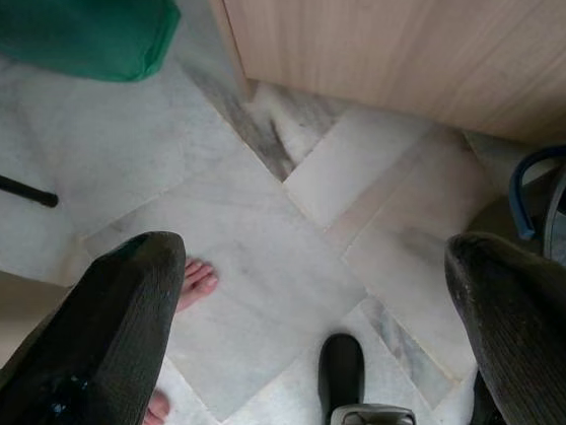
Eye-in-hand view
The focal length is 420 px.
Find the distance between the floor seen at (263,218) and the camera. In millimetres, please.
688 millimetres.
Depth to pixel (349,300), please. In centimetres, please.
65.9 centimetres.
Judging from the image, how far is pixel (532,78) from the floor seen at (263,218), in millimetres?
422 millimetres.
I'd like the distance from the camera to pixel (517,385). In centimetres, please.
7.2 centimetres.
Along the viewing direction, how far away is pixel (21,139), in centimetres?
73.9 centimetres.
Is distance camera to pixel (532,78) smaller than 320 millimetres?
Nope.
